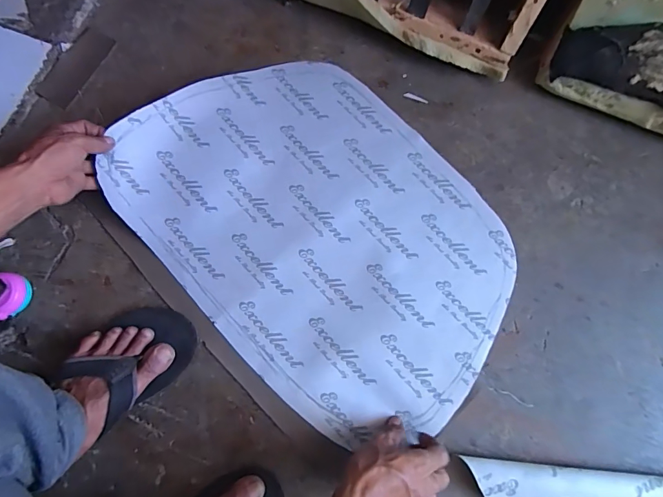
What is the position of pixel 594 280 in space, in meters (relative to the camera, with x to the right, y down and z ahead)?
(0.369, 0.045, 0.581)

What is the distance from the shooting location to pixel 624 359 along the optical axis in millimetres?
559

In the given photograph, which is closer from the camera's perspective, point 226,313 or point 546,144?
point 226,313

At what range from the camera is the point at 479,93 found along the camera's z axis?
0.633 metres

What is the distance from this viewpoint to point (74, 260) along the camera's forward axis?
0.566 m

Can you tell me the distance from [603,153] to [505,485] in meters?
0.487

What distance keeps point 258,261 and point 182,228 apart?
0.120m

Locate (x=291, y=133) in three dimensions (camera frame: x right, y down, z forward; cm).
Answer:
(-6.1, -17.3, 60.8)

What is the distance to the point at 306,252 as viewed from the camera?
570mm

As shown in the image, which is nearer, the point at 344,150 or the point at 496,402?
the point at 496,402

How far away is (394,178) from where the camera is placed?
0.599 m

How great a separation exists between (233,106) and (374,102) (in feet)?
0.708

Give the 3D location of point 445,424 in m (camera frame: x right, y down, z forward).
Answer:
(0.142, 0.219, 0.509)

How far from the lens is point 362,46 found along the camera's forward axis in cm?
64.6

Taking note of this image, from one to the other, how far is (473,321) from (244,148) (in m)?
0.409

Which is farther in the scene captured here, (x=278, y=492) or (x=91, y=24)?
(x=91, y=24)

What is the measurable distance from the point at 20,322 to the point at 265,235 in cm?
35.4

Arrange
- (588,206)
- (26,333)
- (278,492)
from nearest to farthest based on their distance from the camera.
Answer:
(278,492) < (26,333) < (588,206)

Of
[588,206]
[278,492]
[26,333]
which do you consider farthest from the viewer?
[588,206]

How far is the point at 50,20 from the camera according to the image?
0.626 m

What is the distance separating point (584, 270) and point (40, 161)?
0.710 meters

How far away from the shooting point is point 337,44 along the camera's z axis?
0.649 metres

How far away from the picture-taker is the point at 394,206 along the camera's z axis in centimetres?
59.0
